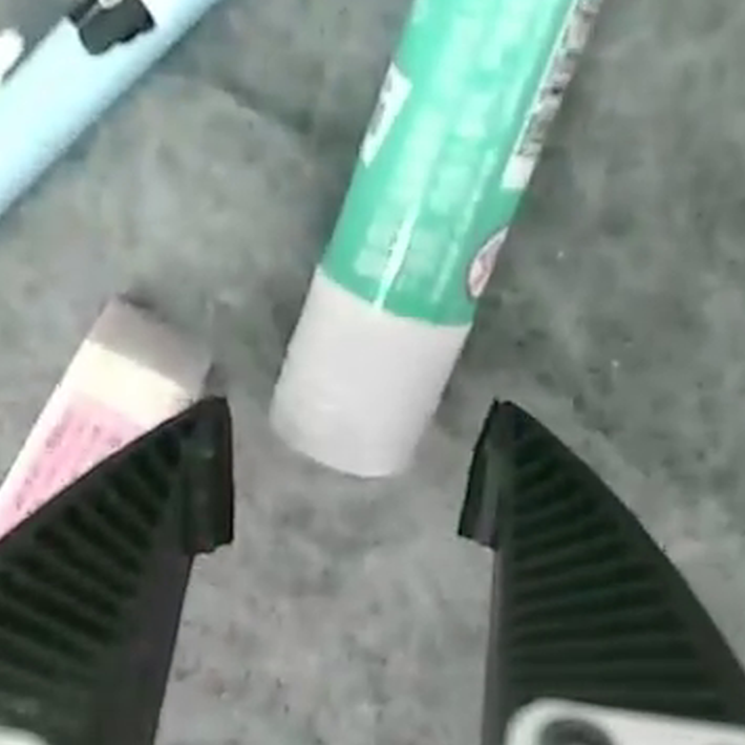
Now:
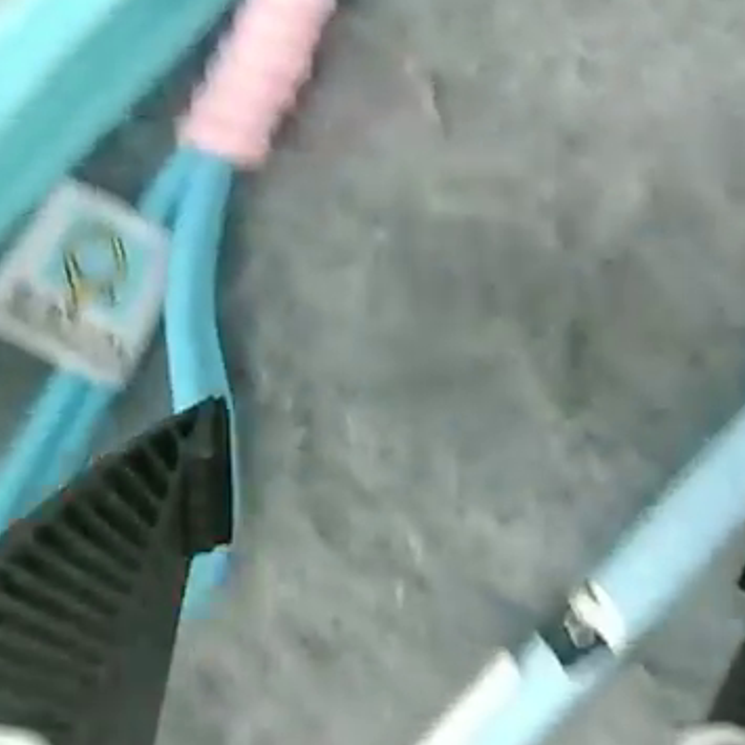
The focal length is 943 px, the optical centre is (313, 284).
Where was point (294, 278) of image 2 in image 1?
out of view
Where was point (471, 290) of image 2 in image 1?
out of view
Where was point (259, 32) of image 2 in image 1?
out of view
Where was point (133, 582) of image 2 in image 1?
on the gripper
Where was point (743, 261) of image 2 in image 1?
out of view
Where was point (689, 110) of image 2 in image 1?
out of view
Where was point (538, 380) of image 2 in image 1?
out of view
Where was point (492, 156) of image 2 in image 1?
out of view
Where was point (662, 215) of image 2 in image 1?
out of view
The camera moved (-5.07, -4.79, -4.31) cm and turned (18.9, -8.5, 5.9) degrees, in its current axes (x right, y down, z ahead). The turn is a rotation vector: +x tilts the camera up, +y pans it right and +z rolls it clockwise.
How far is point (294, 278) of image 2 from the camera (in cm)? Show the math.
Same point in image 1: out of view, so can't triangulate
Estimated depth ≈ 17.2 cm
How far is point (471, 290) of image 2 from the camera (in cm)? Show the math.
Same point in image 1: out of view, so can't triangulate
Estimated depth ≈ 16.8 cm
